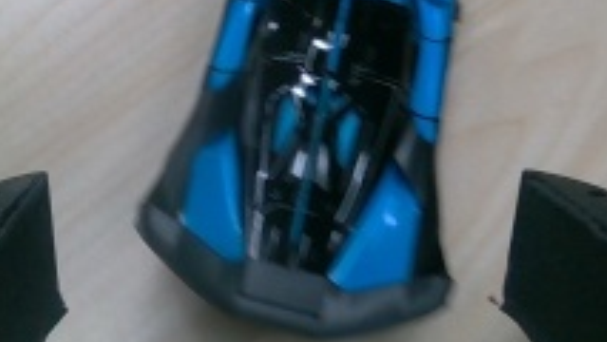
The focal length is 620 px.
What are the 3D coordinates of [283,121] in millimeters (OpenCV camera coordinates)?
(-5, -12, 150)

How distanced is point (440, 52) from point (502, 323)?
72mm

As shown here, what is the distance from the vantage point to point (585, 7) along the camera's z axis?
0.727 feet

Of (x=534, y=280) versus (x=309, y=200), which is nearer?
(x=534, y=280)

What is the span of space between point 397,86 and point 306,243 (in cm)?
4.9

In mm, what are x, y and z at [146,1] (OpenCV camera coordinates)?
(-52, -56, 198)

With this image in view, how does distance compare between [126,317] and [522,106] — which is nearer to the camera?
[126,317]

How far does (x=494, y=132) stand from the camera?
0.19 m

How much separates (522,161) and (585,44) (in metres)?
0.05

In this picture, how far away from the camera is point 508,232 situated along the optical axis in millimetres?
179

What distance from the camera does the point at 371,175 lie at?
147 mm

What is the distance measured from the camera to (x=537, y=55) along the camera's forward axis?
0.21m

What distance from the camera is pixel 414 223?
5.70 inches

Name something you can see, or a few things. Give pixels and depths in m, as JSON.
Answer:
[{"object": "blue toy car", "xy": [329, 106], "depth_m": 0.153}]

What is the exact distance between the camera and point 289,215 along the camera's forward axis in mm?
140

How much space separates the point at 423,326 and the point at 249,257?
5.5 cm

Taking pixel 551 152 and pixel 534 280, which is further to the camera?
pixel 551 152

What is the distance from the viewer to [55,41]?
0.19 meters
